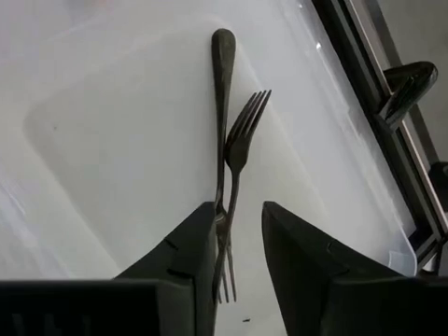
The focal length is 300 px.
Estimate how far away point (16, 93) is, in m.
0.191
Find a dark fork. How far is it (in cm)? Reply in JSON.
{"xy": [248, 119], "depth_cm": 24.5}
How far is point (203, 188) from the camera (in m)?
0.234
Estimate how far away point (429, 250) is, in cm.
30.2
